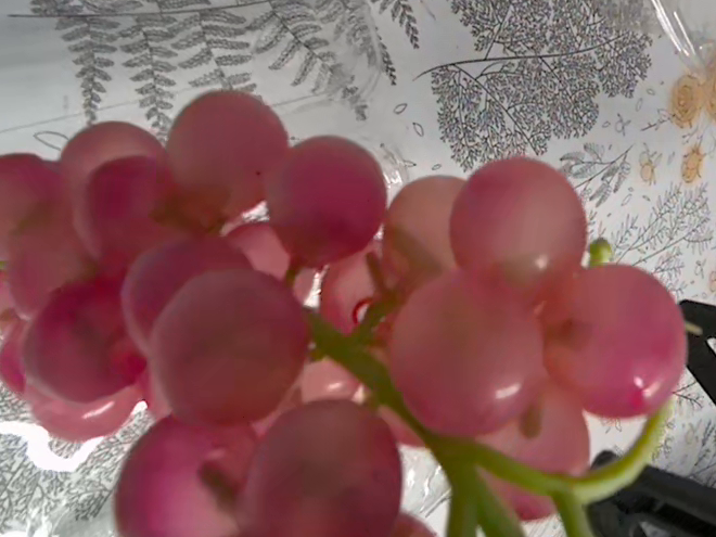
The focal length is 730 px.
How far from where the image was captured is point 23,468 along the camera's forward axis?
25.8 centimetres

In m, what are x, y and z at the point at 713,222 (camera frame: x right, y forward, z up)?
(0.228, 0.434, 0.026)

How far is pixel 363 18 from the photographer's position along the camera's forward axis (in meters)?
0.28

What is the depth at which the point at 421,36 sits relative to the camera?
0.975 ft

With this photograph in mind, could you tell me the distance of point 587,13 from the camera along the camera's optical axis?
0.34 metres

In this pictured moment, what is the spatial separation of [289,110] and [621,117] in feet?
0.63

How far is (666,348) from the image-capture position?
9.6 cm

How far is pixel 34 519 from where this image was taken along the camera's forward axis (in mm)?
263

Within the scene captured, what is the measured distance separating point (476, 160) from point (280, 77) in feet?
0.33

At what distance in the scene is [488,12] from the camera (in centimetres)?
31.3

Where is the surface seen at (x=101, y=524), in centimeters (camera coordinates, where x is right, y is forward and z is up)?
(-7.8, 27.4, -7.5)

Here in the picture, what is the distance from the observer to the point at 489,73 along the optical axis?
1.047 ft

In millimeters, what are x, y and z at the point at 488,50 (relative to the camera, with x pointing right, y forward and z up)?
(59, 317, 92)

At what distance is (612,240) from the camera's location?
384mm
